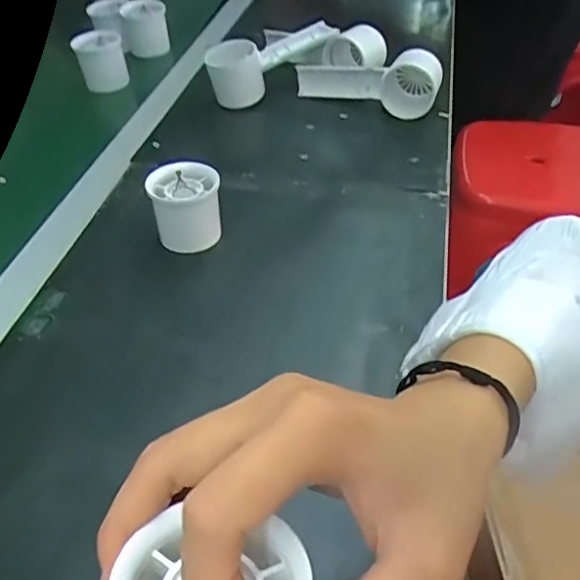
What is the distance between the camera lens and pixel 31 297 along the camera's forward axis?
45.0 cm

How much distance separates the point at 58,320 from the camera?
43.2 cm

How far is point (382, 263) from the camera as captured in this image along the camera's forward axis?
0.484 meters

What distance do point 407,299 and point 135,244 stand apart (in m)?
0.226

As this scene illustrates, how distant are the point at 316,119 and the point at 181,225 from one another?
9.92 inches

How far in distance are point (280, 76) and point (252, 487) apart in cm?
58.0

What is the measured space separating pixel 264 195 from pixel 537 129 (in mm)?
1053

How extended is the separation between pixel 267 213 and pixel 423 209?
0.139 meters

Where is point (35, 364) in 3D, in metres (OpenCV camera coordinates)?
(-0.169, 0.049, 0.400)

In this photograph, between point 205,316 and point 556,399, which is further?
point 205,316

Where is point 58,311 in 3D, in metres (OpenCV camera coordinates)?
(-0.169, 0.016, 0.438)

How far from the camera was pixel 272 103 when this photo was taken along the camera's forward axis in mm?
667

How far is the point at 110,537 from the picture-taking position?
0.178 metres

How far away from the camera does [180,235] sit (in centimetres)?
48.4

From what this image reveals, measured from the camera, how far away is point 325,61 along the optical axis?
69.8cm

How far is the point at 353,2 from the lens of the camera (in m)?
0.912

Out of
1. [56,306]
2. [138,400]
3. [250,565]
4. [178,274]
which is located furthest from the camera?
[178,274]

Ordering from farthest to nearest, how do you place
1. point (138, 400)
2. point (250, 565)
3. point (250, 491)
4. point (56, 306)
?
1. point (56, 306)
2. point (138, 400)
3. point (250, 565)
4. point (250, 491)

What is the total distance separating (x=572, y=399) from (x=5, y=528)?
0.293 meters

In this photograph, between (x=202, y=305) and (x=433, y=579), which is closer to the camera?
(x=433, y=579)

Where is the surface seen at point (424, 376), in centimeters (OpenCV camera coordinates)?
(5.7, 3.6, 25.2)

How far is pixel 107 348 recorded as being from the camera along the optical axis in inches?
16.22

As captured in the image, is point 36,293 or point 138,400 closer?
point 138,400
